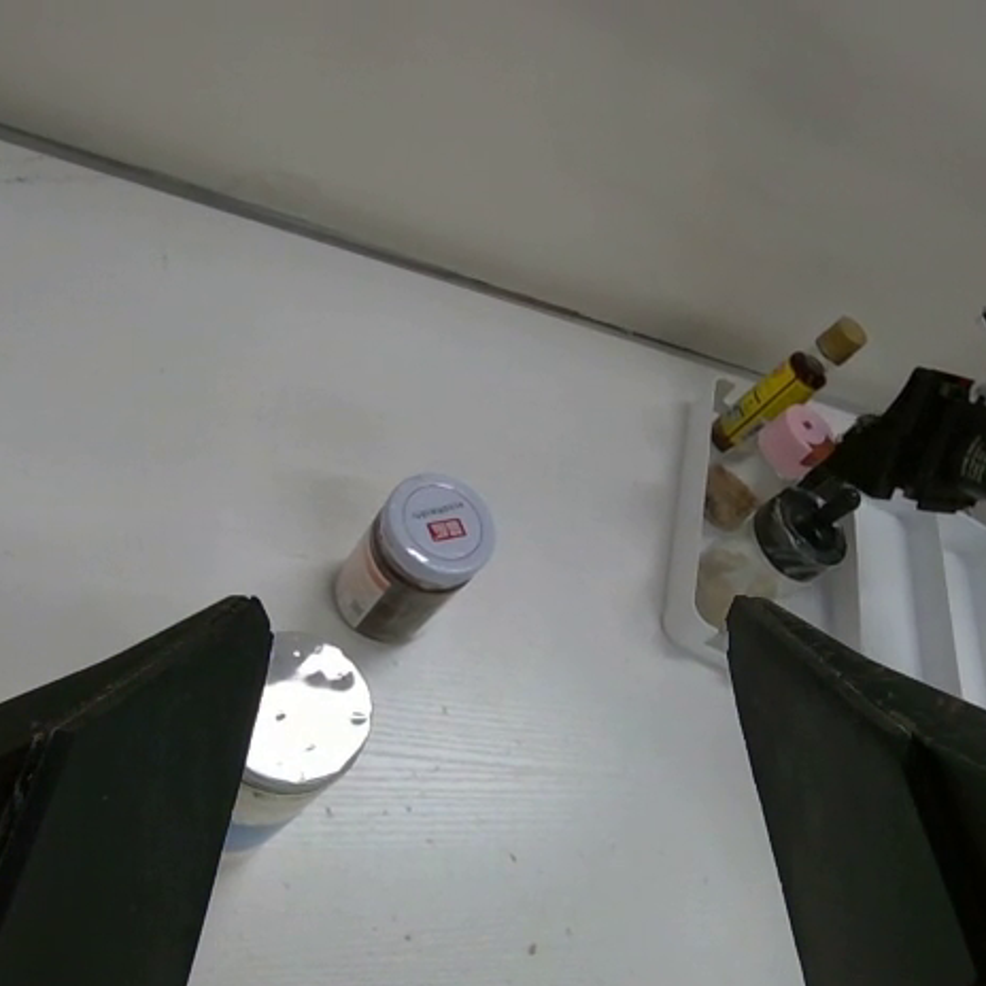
1. my fingertips and the white lid at pixel (434,530): how far apart?
1) 14.4 centimetres
2) 27.9 centimetres
2
